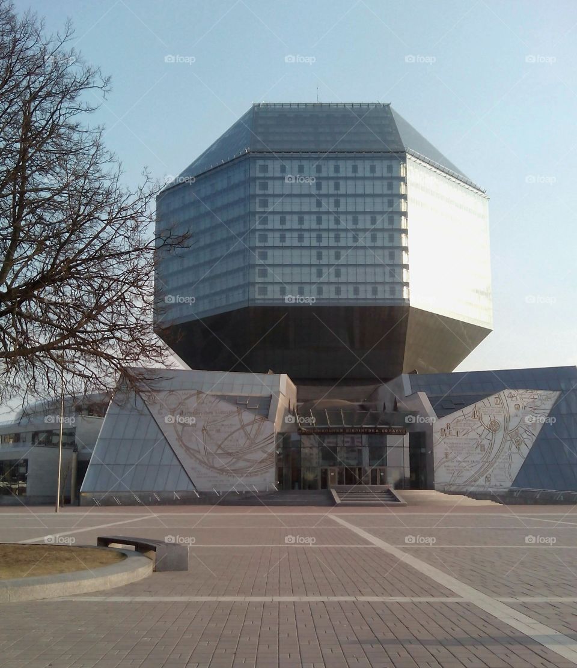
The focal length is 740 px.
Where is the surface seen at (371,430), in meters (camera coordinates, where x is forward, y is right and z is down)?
(50.31, 5.62, 6.56)

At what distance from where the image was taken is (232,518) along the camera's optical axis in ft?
105

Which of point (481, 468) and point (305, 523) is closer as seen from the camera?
point (305, 523)

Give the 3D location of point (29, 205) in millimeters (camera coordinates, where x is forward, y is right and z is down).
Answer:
(12344, -4327, -2151)

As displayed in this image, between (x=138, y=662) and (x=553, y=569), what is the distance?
981cm

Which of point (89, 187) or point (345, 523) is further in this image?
point (345, 523)

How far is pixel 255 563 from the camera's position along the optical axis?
1534 centimetres

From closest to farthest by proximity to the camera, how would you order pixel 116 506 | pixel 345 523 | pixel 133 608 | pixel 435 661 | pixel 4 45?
pixel 435 661 → pixel 133 608 → pixel 4 45 → pixel 345 523 → pixel 116 506

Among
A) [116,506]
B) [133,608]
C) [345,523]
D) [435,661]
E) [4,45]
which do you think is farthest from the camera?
[116,506]

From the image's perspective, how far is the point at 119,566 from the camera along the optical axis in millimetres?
12266

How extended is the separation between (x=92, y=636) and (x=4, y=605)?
238 centimetres

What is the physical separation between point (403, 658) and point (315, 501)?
38.5 metres

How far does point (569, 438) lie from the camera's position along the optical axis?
51.2m

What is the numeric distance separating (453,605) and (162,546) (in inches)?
233

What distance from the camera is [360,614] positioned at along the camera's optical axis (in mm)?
9633

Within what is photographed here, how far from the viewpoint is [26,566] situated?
465 inches

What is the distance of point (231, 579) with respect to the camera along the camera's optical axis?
42.3 ft

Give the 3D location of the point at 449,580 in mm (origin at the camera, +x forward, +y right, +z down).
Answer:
(12711, 2762, 4239)

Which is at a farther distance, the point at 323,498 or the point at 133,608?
the point at 323,498

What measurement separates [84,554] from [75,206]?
6.21 m

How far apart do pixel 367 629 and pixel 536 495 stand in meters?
42.4

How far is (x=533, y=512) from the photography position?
122ft

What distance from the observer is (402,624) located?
8992mm
